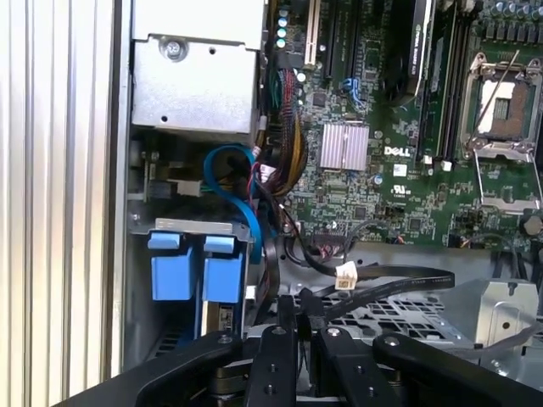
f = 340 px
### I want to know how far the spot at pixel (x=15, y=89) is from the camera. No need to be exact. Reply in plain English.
33 centimetres.

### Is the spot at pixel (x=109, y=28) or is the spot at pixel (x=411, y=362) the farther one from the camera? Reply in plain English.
That would be the spot at pixel (x=109, y=28).

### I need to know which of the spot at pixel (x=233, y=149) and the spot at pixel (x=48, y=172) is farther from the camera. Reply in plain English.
The spot at pixel (x=48, y=172) is deeper.

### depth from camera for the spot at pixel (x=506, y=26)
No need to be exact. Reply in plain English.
Somewhere near 32 centimetres.

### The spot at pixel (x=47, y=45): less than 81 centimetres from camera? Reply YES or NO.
YES

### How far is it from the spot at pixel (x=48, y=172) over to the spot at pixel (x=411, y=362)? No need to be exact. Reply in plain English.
Around 37 centimetres, point to point.

